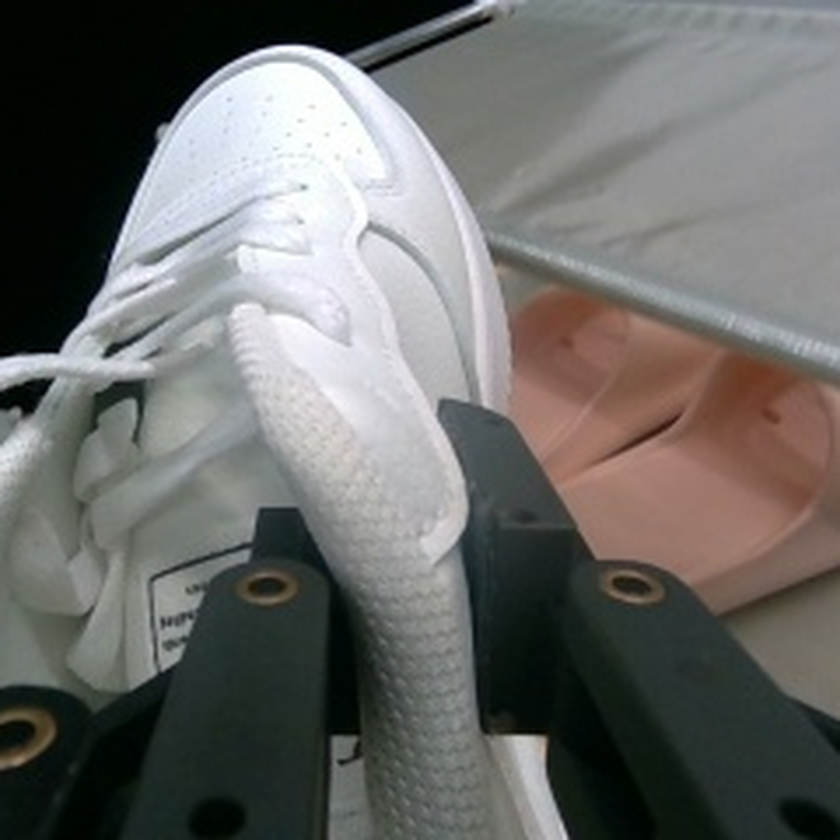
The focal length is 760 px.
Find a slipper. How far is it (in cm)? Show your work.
Pixel: (789, 477)
Edge pixels: (718, 361), (822, 567)
Apparent size = √((822 - 718)² + (567 - 361)²) = 231 px
Real size ≈ 11.0 cm
Depth = focal length · real size / apparent size = 760 · 11.0 / 231 = 36.2 cm
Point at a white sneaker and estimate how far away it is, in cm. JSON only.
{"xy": [295, 309], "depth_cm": 10.5}
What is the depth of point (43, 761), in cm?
5.6
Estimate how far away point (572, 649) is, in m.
0.070
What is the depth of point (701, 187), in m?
0.280
